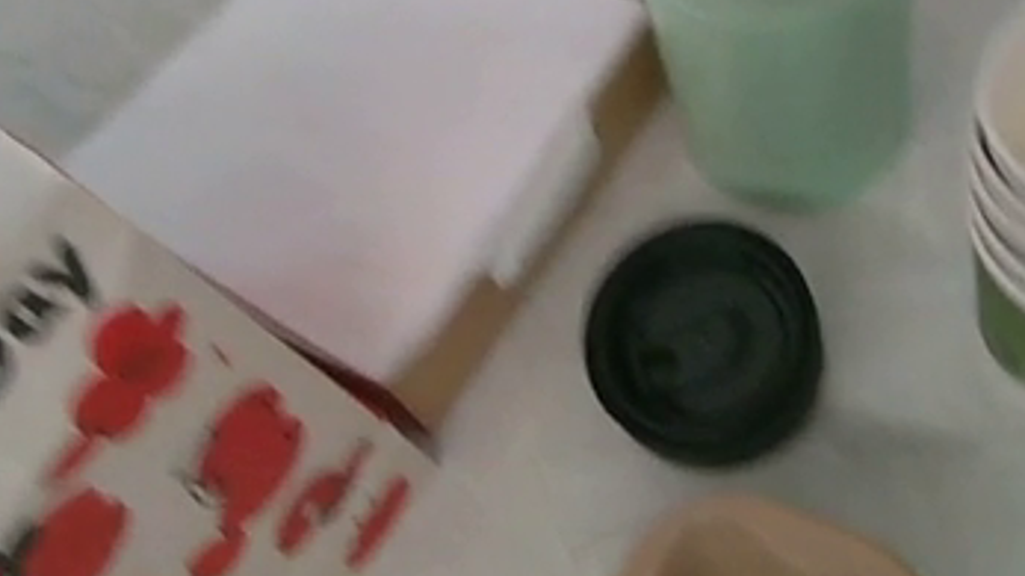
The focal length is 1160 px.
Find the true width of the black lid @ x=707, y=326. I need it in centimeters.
8.8

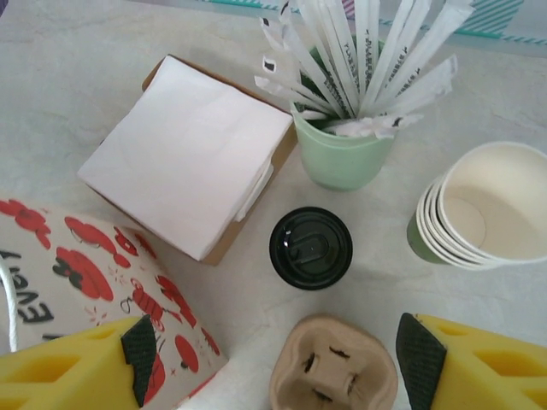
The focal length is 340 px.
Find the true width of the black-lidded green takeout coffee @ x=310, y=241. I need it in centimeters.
8.9

